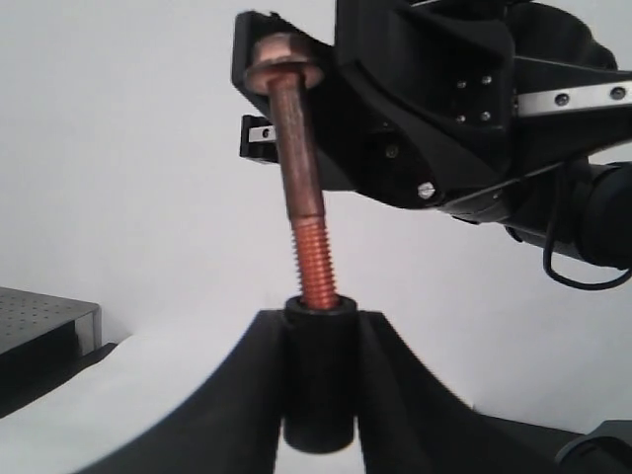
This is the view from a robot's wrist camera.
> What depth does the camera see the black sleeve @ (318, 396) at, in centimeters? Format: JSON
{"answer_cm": 10.5}
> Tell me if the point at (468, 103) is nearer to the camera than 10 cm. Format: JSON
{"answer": false}
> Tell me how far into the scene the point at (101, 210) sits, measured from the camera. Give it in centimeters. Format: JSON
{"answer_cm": 79.1}
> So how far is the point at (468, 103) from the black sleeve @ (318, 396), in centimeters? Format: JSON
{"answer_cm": 10.8}
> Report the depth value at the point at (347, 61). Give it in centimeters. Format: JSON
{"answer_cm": 12.2}
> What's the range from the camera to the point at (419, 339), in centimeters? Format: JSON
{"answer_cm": 69.2}
